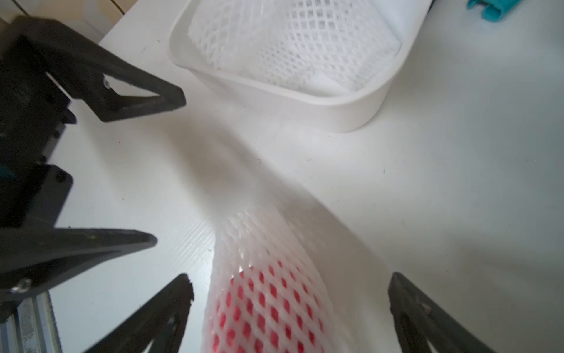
the spot at pixel column 489, row 125 depth (from camera) = 15.5 cm
the spot at pixel column 511, row 189 depth (from camera) = 14.0 cm
the spot at pixel column 493, row 296 depth (from camera) = 12.8 cm
the spot at pixel column 222, row 196 depth (from camera) = 20.9 cm
the spot at pixel column 519, row 187 depth (from camera) = 13.9 cm
the spot at pixel column 411, row 332 depth (from camera) = 8.1 cm
the spot at pixel column 56, row 307 camera distance = 23.7 cm
real distance the spot at pixel column 56, row 307 to the spot at pixel column 222, row 196 = 24.5 cm
